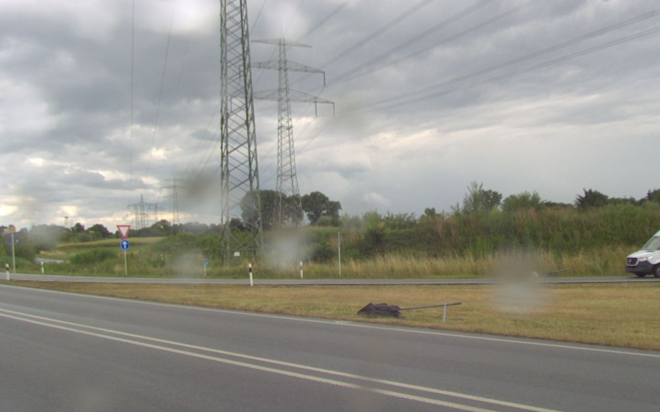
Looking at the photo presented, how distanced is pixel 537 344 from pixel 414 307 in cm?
647

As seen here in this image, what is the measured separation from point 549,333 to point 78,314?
11.8 m

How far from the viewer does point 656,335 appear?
32.7 feet

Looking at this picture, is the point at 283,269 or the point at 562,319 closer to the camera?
the point at 562,319

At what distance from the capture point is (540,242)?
37318mm

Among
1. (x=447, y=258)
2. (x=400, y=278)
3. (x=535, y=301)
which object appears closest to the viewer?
(x=535, y=301)

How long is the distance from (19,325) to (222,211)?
33.4 metres

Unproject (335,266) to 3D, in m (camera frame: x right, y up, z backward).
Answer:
(0.37, -4.25, -38.45)

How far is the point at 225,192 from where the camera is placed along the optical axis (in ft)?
143

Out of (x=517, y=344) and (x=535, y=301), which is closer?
(x=517, y=344)

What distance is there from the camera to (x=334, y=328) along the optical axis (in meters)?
11.0

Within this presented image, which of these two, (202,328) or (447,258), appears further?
(447,258)

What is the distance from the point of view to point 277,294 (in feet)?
71.1

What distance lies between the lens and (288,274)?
3681cm

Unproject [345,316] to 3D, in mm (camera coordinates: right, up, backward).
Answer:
(397, -2752, -13587)

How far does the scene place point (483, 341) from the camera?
29.7 ft

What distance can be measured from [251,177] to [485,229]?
784 inches

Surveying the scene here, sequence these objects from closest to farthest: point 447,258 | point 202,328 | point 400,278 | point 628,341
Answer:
point 628,341 → point 202,328 → point 400,278 → point 447,258

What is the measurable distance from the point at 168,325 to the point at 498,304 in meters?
9.36

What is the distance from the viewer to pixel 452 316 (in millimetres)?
13231

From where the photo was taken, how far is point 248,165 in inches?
1822

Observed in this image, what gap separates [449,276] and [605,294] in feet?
48.6

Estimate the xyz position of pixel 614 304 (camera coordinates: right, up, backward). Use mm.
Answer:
(7619, -2561, -14210)
